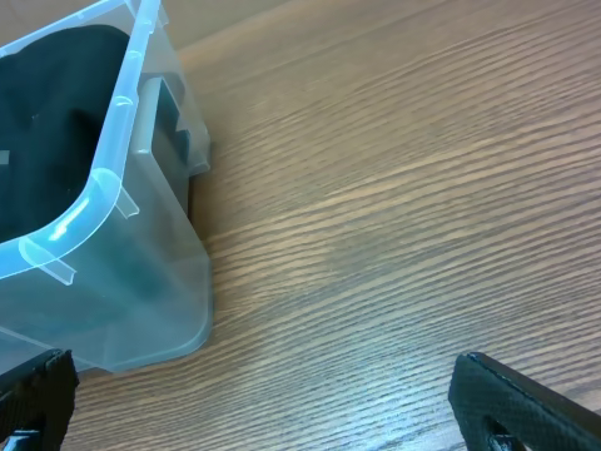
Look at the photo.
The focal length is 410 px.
Question: Which is farther away in this picture, the surface at (203, 414) or the surface at (239, 40)?
Answer: The surface at (239, 40)

Question: How far is the surface at (214, 380) from me, looking through this camera?
Answer: 235 mm

Question: Which is at a greater distance from the camera, the surface at (398, 97) or the surface at (496, 218)?
Answer: The surface at (398, 97)

Question: Guess how far the surface at (544, 64) is from the lens.
Answer: 328 mm

